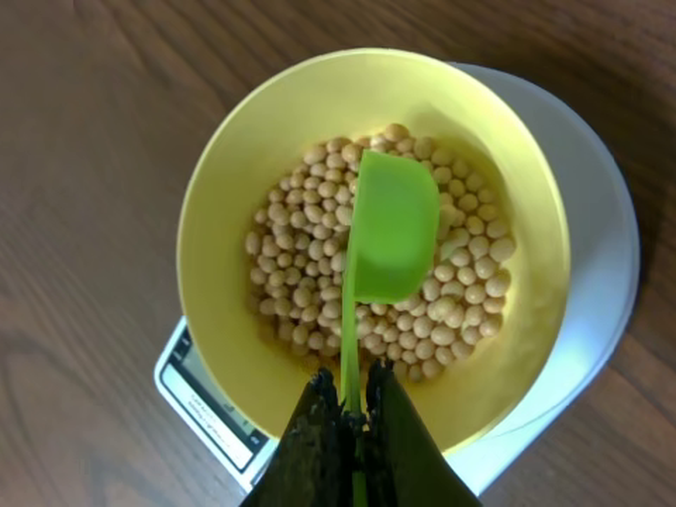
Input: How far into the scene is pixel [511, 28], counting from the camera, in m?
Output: Estimated at 0.191 m.
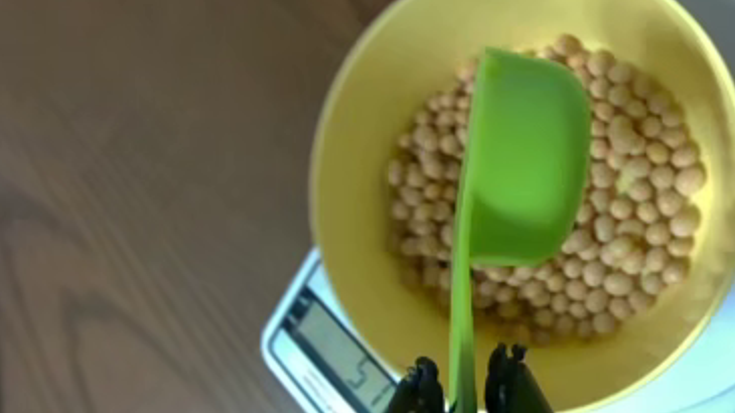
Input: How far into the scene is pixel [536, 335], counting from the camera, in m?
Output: Estimated at 0.193 m.
